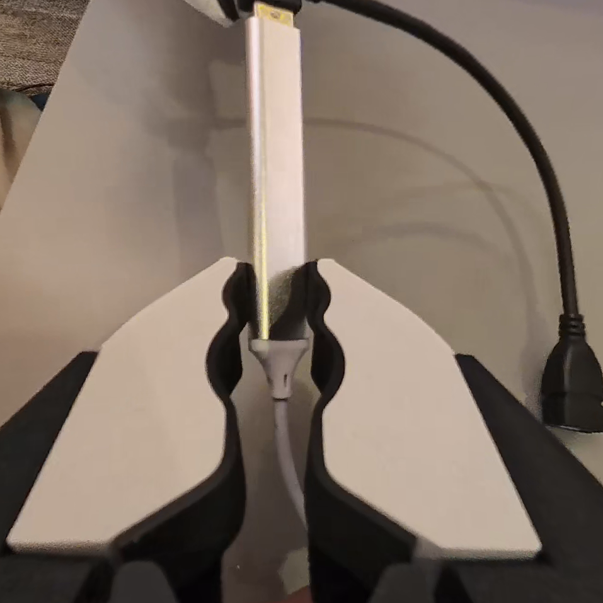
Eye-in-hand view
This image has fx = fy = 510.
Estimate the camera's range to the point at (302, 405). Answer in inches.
7.1 inches
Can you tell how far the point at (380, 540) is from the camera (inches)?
2.6 inches
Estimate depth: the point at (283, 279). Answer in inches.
5.1 inches
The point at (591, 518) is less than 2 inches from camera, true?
no
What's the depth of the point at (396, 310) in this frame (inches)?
4.2 inches
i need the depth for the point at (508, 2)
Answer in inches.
11.1 inches
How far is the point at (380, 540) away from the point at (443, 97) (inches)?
9.1 inches
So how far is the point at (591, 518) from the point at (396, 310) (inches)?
2.0 inches
